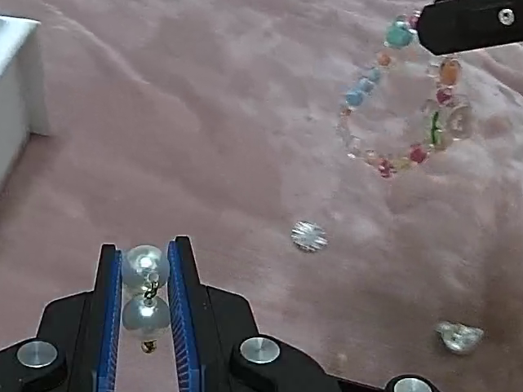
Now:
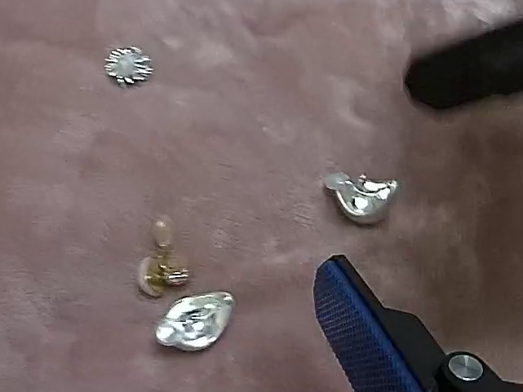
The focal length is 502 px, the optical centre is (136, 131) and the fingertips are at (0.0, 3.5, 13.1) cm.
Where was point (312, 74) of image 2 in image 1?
[431, 248]
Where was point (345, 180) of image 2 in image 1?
[449, 327]
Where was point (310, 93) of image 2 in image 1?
[429, 263]
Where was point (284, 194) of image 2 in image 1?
[412, 336]
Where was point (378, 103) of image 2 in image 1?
[473, 271]
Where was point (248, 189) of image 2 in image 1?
[389, 332]
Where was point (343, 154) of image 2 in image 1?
[447, 308]
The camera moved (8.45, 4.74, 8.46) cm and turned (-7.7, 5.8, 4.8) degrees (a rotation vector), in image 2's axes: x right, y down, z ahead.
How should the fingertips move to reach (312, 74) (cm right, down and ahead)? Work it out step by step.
Match in image 1: (431, 248)
Lens distortion: too large to triangulate
Depth by eye: about 21.9 cm
Right of the camera: about 8.1 cm
Down from the camera: about -2.6 cm
Offset = (right, down, depth) - fingertips = (8.1, -2.6, 21.9) - (0.0, 3.5, 13.1) = (8.1, -6.1, 8.8) cm
Is that point where the fingertips would close? no
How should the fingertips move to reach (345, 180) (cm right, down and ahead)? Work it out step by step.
Match in image 1: (449, 327)
Lens distortion: too large to triangulate
Depth by eye: about 18.3 cm
Right of the camera: about 8.2 cm
Down from the camera: about 1.9 cm
Offset = (right, down, depth) - fingertips = (8.2, 1.9, 18.3) - (0.0, 3.5, 13.1) = (8.2, -1.6, 5.2) cm
Is that point where the fingertips would close? no
